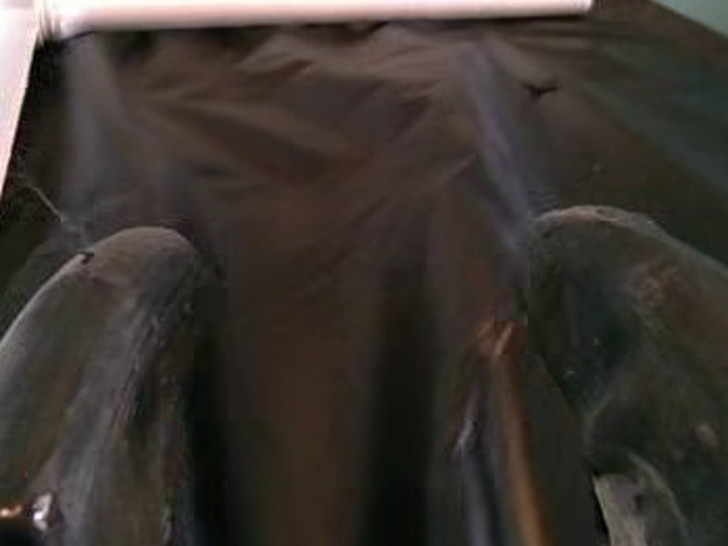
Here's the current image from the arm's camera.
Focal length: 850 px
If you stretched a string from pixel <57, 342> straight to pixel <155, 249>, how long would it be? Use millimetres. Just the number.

19

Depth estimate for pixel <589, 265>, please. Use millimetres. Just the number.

84

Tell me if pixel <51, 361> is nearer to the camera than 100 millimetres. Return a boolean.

true

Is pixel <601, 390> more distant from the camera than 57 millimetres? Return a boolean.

true

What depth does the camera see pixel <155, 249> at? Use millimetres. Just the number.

86

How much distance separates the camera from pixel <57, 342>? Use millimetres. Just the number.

69

